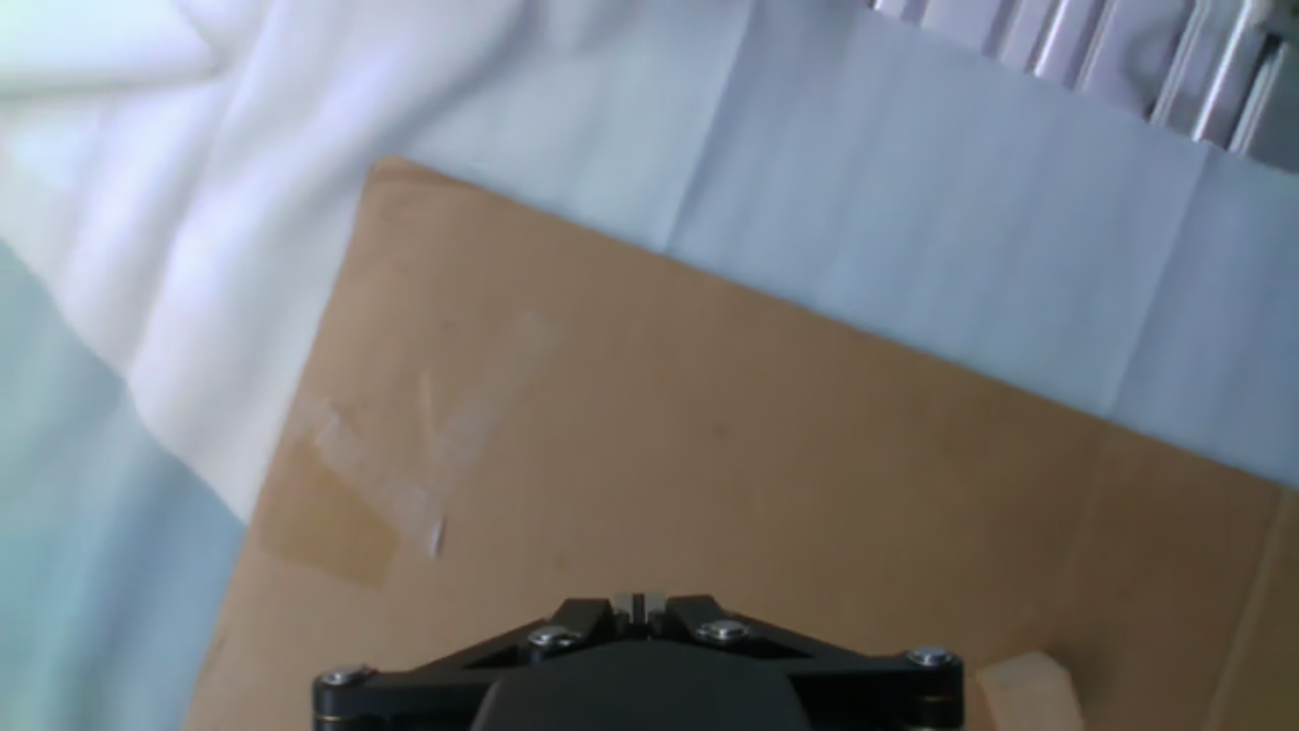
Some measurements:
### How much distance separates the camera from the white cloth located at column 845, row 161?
Approximately 16.5 in.

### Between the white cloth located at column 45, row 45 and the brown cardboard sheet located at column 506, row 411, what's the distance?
Approximately 10.2 in.

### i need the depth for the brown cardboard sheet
Approximately 16.2 in.

